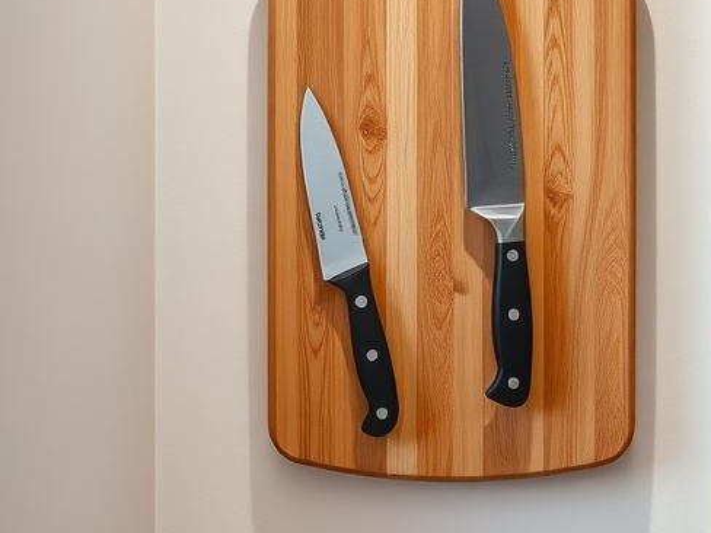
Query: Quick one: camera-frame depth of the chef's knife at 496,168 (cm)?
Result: That's 96.4 centimetres.
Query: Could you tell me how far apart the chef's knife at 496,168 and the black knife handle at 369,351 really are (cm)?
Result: That's roughly 15.0 centimetres.
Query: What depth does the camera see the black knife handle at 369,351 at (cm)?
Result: 95.8 centimetres from the camera.
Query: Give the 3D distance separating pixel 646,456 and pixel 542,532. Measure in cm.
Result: About 9.0 centimetres.
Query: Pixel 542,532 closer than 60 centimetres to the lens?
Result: no
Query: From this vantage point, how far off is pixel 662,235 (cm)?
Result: Its depth is about 100.0 centimetres.
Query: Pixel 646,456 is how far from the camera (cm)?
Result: Around 99.8 centimetres.
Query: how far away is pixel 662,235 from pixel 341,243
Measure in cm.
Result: approx 22.5 centimetres
